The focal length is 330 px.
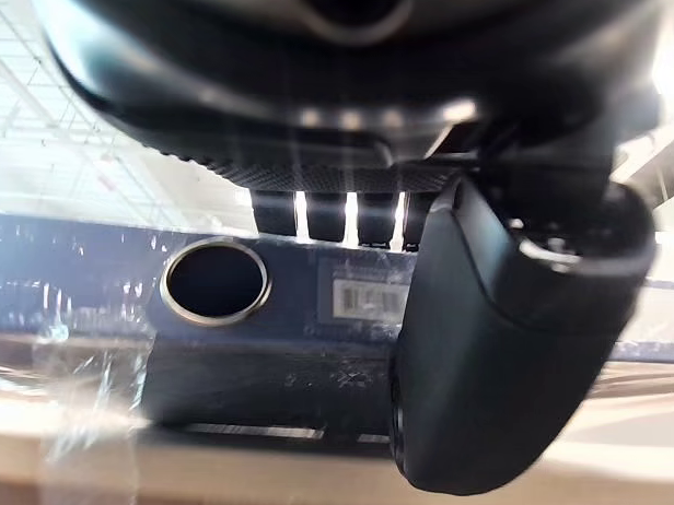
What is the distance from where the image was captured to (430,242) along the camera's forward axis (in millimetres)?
71

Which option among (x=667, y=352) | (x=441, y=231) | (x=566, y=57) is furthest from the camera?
(x=667, y=352)

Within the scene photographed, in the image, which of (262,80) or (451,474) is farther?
(451,474)

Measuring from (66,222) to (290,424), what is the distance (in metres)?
0.108

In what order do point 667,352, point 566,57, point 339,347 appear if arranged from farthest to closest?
point 667,352, point 339,347, point 566,57

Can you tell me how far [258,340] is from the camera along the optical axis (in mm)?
93

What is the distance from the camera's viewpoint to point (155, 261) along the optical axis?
99mm

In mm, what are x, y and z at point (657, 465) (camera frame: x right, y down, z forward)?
(132, 88, 121)

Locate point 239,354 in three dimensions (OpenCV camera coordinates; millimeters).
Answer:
(-29, 30, 96)

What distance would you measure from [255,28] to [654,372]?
17.4 cm

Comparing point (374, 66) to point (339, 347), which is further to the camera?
point (339, 347)

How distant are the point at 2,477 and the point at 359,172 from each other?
0.464ft

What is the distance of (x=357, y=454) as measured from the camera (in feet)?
0.407

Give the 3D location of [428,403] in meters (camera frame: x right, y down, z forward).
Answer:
(0.019, 0.032, 0.067)

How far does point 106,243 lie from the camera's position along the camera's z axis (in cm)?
10.2

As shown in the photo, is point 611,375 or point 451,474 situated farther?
point 611,375

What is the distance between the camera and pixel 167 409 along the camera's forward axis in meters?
0.127

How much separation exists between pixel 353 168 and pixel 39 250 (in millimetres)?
104

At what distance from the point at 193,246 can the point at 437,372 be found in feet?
0.239

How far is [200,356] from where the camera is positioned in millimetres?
98

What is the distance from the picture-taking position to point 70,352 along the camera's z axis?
9.9cm

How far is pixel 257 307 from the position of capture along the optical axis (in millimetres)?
92
